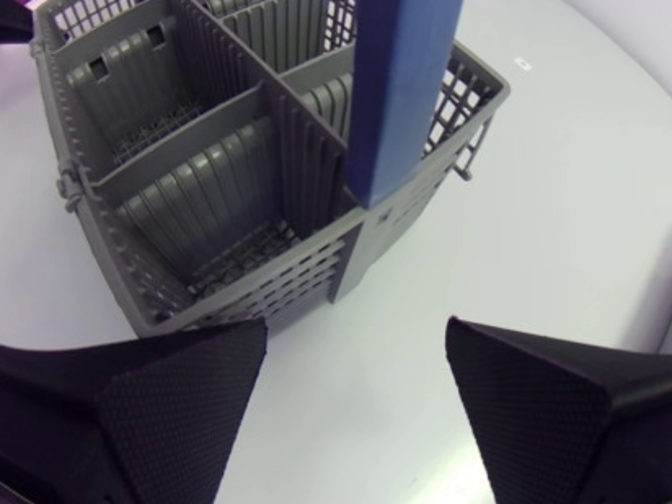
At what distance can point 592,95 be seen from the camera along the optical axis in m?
0.308

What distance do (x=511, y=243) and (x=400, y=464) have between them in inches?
6.22

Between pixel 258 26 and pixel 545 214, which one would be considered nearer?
pixel 258 26

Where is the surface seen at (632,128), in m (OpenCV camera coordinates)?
(0.329, -0.135, 0.299)

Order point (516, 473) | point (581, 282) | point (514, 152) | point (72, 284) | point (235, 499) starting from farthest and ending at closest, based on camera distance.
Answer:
point (514, 152)
point (581, 282)
point (72, 284)
point (235, 499)
point (516, 473)

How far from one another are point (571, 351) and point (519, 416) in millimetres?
18

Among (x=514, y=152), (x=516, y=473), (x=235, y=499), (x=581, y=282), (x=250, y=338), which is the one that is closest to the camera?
(x=516, y=473)

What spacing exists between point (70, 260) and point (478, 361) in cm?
24.1

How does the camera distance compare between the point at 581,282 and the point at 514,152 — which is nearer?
the point at 581,282

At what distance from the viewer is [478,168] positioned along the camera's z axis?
251 millimetres

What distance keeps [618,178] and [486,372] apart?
1.013 ft

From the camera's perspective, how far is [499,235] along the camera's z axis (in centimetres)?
23.3

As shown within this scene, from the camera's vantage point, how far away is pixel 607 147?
28.1 centimetres

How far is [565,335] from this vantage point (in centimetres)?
21.1

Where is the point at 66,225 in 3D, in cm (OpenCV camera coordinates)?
(-18.8, -1.5, 20.8)

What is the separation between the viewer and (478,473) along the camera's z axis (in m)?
0.177

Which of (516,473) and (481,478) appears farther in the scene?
(481,478)

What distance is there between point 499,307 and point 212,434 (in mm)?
191

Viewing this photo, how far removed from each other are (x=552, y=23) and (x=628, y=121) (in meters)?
0.170

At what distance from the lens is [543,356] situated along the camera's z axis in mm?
61

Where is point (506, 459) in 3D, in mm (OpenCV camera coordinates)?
(39, 50, 71)

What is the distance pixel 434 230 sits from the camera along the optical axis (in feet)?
0.755

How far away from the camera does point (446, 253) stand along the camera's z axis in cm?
22.5
